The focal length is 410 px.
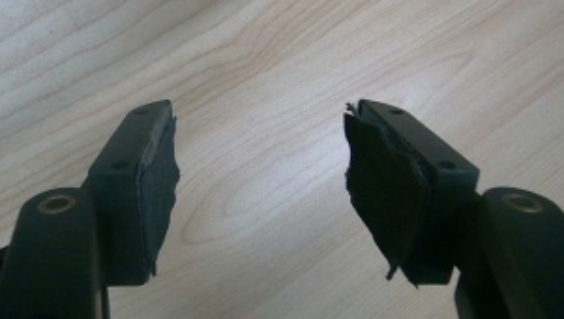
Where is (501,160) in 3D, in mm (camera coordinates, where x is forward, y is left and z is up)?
(232, -117, 0)

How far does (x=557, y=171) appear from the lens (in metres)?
0.245

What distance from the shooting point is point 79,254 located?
0.199 feet

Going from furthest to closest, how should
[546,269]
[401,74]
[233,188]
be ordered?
1. [401,74]
2. [233,188]
3. [546,269]

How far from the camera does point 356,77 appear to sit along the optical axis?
201 millimetres

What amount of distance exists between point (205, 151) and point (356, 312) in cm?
11.0

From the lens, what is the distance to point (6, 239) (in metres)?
0.155

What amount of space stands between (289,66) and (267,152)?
0.136ft

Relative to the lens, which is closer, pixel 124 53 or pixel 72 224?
pixel 72 224

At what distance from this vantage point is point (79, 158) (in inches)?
6.38

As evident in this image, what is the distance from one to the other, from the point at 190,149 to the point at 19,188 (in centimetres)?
7.2

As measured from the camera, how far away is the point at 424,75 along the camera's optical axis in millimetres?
214

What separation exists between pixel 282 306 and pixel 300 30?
130 millimetres

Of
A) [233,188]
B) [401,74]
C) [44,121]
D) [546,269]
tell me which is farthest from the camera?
[401,74]

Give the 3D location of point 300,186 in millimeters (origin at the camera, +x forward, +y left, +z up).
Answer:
(195, -8, -13)

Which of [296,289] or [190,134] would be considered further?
[296,289]

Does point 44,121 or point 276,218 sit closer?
point 44,121

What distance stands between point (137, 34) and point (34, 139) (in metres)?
0.061

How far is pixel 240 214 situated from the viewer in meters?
0.186

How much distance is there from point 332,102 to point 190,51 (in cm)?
7.1

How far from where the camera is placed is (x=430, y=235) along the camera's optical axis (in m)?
0.081

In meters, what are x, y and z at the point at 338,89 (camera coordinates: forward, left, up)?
(0.198, -0.026, 0.034)

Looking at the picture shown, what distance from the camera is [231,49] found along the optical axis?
7.11 inches
